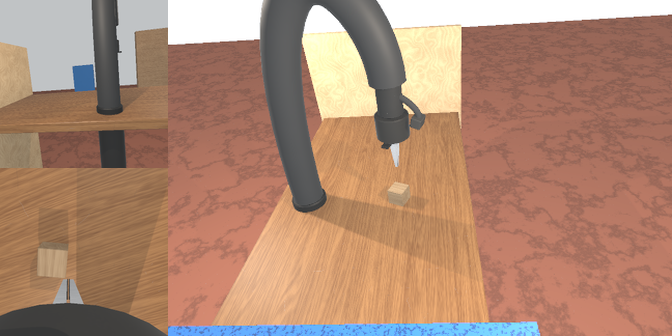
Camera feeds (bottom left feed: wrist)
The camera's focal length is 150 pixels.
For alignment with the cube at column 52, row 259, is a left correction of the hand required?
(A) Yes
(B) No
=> A
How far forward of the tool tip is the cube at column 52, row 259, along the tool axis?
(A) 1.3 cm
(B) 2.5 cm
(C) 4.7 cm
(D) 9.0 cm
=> D
